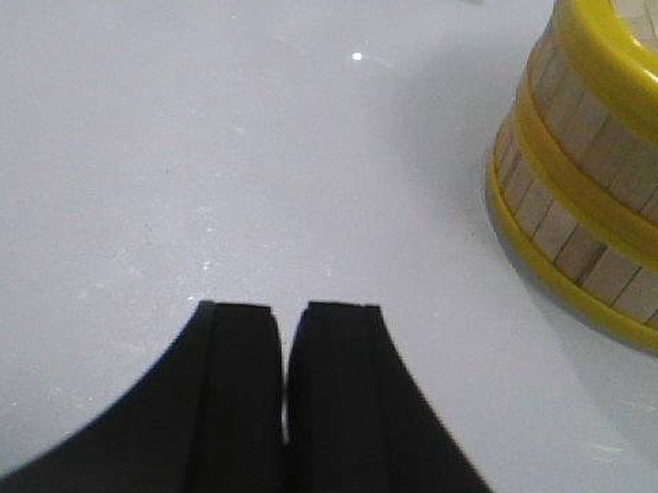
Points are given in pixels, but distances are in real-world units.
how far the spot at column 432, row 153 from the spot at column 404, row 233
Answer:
Around 7.5 centimetres.
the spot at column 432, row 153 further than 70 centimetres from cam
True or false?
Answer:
False.
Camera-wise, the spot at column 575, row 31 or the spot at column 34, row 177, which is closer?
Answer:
The spot at column 575, row 31.
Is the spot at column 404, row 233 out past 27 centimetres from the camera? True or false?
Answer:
True.
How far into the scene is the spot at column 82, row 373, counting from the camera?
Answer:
Around 32.9 centimetres.
